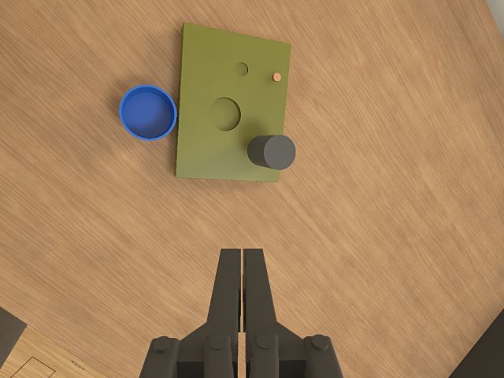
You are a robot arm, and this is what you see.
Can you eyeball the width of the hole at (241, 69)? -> 2 cm
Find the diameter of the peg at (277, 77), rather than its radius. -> 1 cm
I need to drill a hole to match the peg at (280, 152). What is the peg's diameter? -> 4 cm
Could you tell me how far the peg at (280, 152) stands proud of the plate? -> 7 cm
